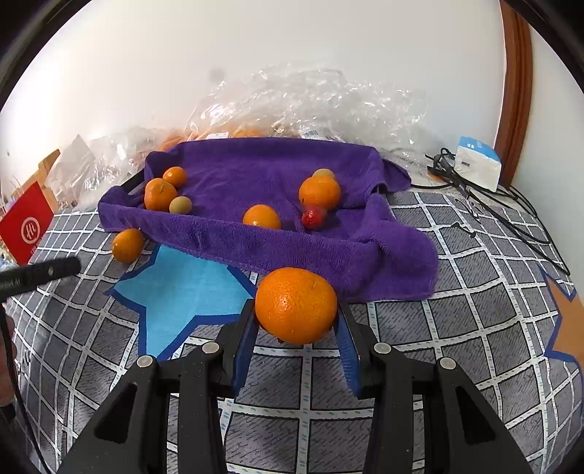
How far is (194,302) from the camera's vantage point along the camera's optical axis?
15.1 cm

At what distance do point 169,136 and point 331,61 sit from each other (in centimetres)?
34.9

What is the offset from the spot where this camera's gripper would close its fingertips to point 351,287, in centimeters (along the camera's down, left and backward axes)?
(-1.1, -3.5, -1.2)

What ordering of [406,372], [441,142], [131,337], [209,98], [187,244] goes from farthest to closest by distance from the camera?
[441,142]
[209,98]
[187,244]
[131,337]
[406,372]

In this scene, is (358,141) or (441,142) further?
(441,142)

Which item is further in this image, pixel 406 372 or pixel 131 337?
pixel 131 337

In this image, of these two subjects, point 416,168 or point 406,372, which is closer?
point 406,372

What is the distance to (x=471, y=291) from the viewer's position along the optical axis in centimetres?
13.8

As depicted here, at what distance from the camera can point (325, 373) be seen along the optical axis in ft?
0.370

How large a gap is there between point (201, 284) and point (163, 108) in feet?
1.651

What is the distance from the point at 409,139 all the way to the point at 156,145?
18.02 inches

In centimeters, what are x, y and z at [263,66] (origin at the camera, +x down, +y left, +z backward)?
(-36.2, 6.5, -33.6)

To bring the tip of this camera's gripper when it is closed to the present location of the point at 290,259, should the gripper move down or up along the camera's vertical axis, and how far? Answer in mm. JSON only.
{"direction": "up", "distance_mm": 29}

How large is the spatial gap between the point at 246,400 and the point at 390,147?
0.389 meters

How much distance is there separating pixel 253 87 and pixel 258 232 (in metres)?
0.354

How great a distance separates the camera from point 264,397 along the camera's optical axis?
4.05 inches

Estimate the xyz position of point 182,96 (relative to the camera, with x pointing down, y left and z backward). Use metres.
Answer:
(-0.349, 0.262, -0.380)

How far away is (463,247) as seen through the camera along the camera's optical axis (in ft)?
0.556

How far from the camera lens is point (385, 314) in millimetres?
137

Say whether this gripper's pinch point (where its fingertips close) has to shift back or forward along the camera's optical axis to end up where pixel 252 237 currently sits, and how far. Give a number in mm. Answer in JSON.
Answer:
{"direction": "forward", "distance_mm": 23}

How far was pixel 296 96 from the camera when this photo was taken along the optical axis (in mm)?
346

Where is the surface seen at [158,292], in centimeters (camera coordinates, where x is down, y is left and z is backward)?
(3.7, 11.2, -15.6)

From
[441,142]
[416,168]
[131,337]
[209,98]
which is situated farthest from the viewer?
[441,142]

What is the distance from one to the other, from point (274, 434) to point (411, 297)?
124mm

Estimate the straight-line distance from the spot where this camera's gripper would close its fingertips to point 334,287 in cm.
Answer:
3.0

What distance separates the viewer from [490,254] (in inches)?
5.97

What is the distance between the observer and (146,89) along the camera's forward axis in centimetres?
35.8
